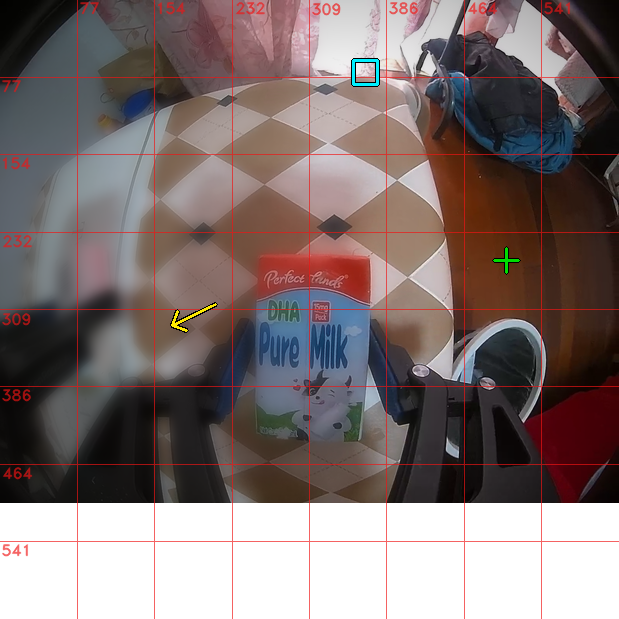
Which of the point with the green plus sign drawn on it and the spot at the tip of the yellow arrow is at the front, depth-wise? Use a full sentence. Looking at the point with the green plus sign drawn on it and the spot at the tip of the yellow arrow, what sits nearer the lens is the spot at the tip of the yellow arrow.
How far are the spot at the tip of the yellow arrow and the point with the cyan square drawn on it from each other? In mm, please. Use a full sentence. Going straight from the spot at the tip of the yellow arrow to the point with the cyan square drawn on it covers 820 mm.
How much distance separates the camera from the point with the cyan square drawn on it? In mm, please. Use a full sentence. The estimated depth of the point with the cyan square drawn on it from the camera is 561 mm.
